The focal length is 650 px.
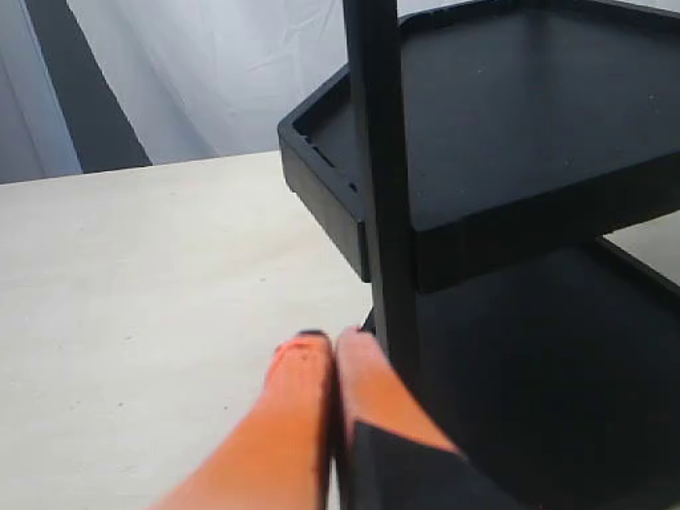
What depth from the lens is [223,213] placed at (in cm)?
60.7

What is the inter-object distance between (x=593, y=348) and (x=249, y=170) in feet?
1.31

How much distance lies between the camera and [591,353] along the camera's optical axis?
39.8 centimetres

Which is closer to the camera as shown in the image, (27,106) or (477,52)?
(477,52)

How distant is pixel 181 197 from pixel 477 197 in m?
0.45

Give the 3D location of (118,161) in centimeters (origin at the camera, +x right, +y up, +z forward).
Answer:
(-34.2, 14.5, 100.0)

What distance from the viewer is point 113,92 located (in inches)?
33.41

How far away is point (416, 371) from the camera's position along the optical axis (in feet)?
0.90

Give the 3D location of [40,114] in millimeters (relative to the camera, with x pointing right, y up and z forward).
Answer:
(-422, 198, 907)

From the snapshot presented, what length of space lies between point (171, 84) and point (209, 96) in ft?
0.16

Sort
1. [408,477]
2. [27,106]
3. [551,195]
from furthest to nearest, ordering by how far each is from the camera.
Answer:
[27,106]
[551,195]
[408,477]

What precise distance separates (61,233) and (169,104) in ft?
0.97

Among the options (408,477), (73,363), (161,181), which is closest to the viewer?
(408,477)

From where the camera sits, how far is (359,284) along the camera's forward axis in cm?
48.8

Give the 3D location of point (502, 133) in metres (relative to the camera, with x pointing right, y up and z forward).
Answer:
(0.075, 0.056, 0.301)

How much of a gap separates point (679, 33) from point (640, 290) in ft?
0.54

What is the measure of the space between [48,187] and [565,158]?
23.17 inches

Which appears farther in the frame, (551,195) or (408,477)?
(551,195)

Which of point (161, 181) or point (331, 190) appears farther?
point (161, 181)

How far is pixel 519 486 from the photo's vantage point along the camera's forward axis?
0.34m

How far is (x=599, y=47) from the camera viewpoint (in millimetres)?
377

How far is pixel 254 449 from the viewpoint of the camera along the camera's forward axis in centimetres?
8.0

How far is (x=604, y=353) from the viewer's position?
397 mm
